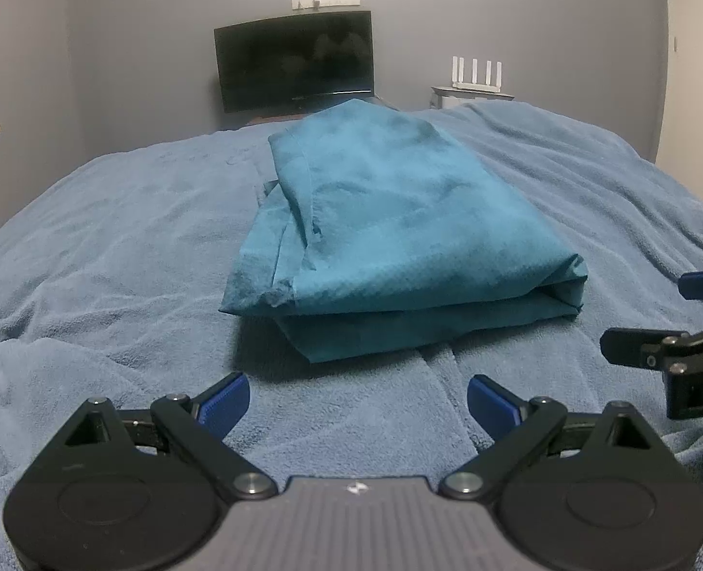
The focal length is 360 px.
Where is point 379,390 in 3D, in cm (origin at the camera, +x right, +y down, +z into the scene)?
(2.0, 7.3, 24.4)

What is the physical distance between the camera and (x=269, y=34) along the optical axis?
1.448 meters

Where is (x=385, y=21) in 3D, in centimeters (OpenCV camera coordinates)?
(18.2, -145.0, 159.2)

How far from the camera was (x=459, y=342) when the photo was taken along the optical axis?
10.87 inches

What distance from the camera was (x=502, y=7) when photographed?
58.75 inches

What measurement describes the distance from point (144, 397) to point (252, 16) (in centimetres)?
208.9

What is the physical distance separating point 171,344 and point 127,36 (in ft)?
7.602

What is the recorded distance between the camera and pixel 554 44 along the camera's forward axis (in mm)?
1586

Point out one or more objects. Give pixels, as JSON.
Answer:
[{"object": "teal cloth", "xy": [386, 221]}]

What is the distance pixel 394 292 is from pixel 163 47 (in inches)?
88.70

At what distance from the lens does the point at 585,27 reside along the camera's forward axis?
148.2 cm

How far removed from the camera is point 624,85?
167.5 cm

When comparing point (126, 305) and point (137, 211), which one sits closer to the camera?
point (126, 305)

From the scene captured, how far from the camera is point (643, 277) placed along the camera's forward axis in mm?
318

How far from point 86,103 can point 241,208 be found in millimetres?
2247

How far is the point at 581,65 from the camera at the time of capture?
1640mm

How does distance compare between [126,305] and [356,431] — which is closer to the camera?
[356,431]

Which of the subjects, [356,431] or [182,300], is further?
[182,300]
